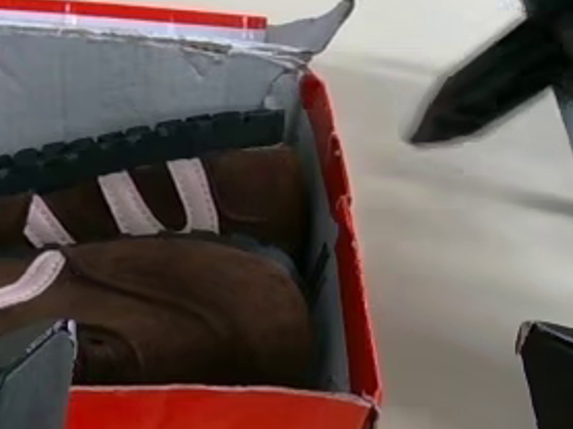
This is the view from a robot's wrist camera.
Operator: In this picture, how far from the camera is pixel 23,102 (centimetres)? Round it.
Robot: approximately 26 cm
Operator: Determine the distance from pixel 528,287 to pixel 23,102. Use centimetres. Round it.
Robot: approximately 21 cm
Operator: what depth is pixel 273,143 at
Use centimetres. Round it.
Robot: approximately 25 cm
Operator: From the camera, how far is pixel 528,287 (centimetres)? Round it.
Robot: approximately 33 cm
